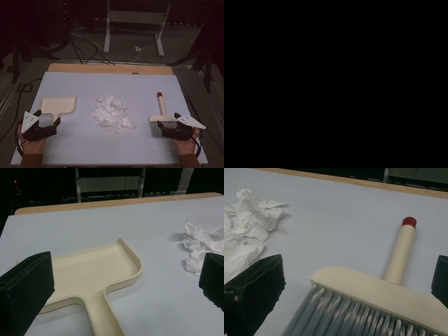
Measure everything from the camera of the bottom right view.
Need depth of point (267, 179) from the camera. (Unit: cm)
45.0 centimetres
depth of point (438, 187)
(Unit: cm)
148.9 centimetres
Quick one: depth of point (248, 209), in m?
0.261 metres
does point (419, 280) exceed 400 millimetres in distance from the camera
no
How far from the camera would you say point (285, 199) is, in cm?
35.2 centimetres
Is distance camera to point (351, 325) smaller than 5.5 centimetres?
no
